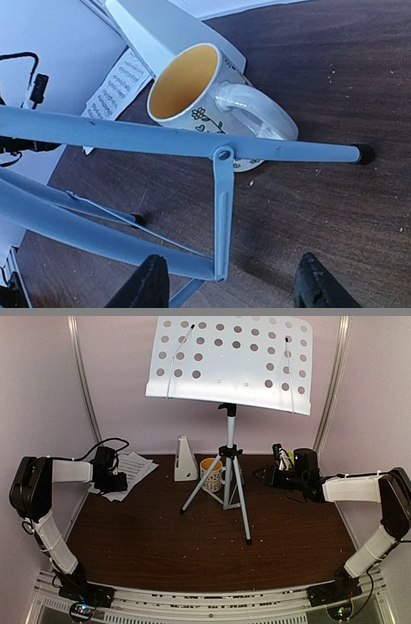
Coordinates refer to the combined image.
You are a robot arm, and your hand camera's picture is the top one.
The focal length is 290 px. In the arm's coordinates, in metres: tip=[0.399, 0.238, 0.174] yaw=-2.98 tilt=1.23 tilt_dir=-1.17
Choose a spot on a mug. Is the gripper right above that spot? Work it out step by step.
Mug: at (182, 84)
Going straight down, the gripper lands at: (344, 292)
Offset right in the image ≈ -0.092 m
Offset up in the image ≈ 0.201 m
Image right, in the arm's axes = (cos(yaw), sin(yaw)) = (cos(-2.98), sin(-2.98)) = (-0.987, -0.161)
Image up, in the arm's axes = (-sin(yaw), cos(yaw)) = (0.161, -0.987)
Move = offset right × image right + offset up × image up = -0.092 × (-0.987, -0.161) + 0.201 × (0.161, -0.987) = (0.123, -0.184) m
New position = tip + move = (0.399, 0.238) + (0.123, -0.184) = (0.522, 0.054) m
Length of the move = √(0.123² + (-0.184)²) = 0.221 m
Lined up (within 0.02 m)? 0.221 ≥ 0.02, so no
